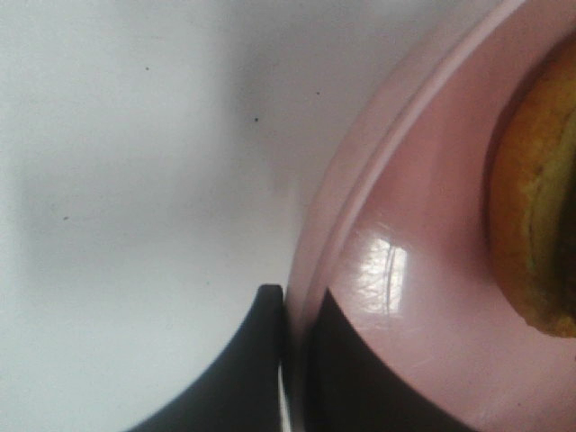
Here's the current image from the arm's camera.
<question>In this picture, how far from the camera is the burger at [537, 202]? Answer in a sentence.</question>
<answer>The camera is 5 in from the burger at [537, 202].</answer>
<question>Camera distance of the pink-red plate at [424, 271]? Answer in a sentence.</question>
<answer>It's about 5 in away.</answer>
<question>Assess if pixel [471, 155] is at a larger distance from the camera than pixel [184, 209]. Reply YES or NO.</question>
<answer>NO</answer>
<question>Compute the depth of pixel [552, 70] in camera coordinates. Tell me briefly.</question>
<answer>Looks like 5 in.</answer>
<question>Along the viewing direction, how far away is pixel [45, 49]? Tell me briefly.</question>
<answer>Depth: 5 in.</answer>
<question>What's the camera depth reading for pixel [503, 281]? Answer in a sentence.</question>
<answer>I'd say 5 in.</answer>
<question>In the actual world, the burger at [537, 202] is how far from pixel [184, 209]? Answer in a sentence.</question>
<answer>It comes to 4 in.</answer>
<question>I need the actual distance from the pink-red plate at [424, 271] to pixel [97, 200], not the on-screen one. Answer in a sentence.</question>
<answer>The distance is about 4 in.</answer>
